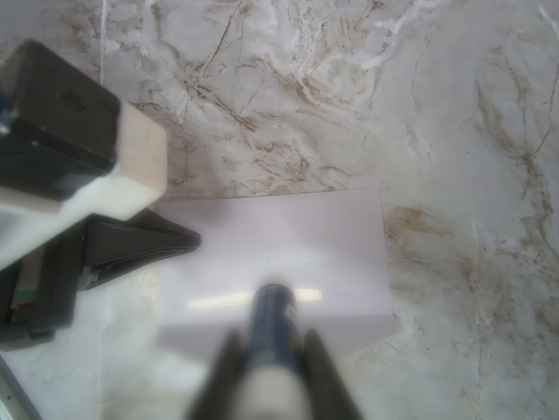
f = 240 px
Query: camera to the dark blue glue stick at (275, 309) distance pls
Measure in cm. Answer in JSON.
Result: {"value_cm": 11}
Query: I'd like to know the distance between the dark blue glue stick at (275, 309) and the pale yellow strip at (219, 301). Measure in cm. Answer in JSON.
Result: {"value_cm": 14}
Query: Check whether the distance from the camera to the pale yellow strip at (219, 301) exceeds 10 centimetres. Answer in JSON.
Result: {"value": true}
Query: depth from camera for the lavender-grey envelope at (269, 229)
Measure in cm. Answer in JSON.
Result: {"value_cm": 23}
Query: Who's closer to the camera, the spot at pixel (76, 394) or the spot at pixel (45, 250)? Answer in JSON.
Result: {"value": "spot at pixel (45, 250)"}
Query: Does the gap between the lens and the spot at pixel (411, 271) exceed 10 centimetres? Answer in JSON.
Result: {"value": true}
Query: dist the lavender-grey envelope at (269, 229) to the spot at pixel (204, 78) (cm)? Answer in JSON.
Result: {"value_cm": 17}
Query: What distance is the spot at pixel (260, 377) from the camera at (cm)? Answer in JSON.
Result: {"value_cm": 7}
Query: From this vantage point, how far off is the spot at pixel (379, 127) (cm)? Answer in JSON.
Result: {"value_cm": 24}
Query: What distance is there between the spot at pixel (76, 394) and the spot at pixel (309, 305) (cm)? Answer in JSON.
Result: {"value_cm": 24}
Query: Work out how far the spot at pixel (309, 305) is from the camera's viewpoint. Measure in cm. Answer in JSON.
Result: {"value_cm": 22}
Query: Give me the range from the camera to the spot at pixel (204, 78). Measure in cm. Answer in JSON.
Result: {"value_cm": 25}
